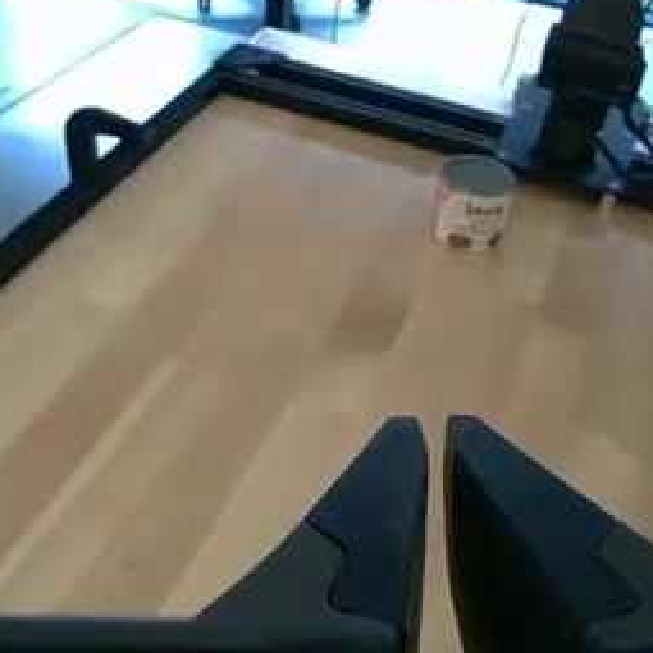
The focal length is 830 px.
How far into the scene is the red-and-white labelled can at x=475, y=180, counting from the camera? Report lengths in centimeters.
69.8

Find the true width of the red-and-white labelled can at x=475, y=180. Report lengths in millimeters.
60

